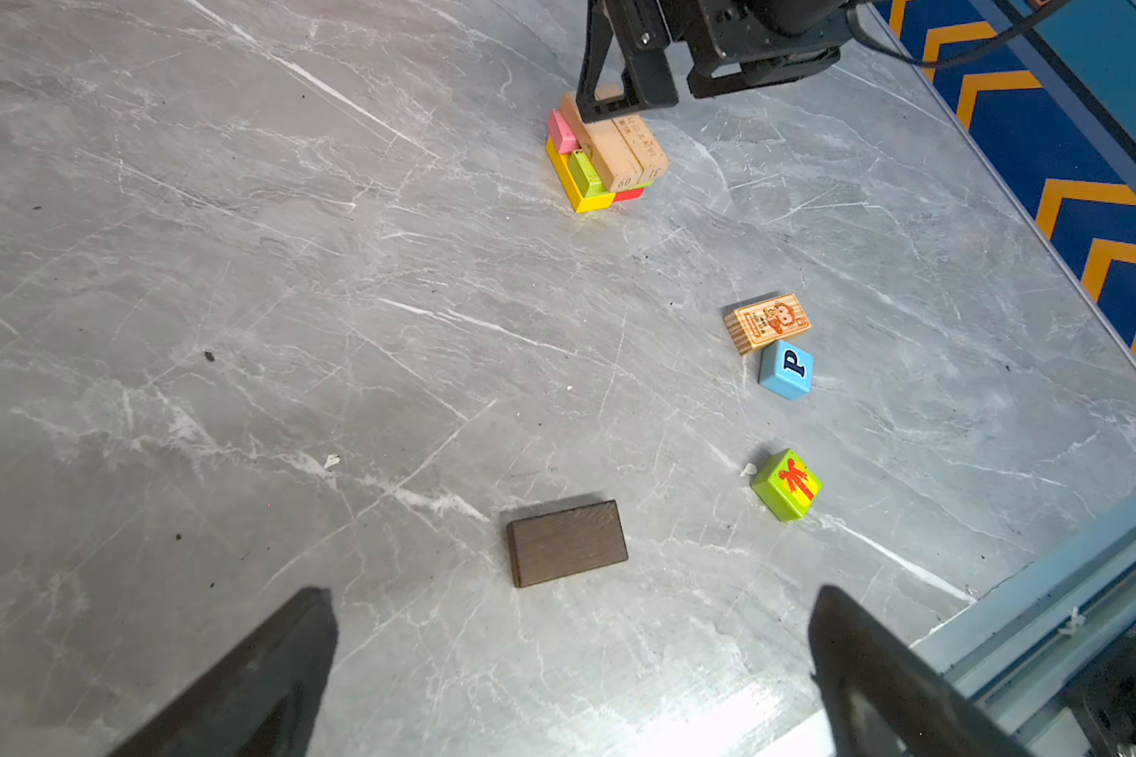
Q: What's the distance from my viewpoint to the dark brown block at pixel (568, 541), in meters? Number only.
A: 0.258
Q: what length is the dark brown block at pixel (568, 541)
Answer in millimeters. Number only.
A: 60
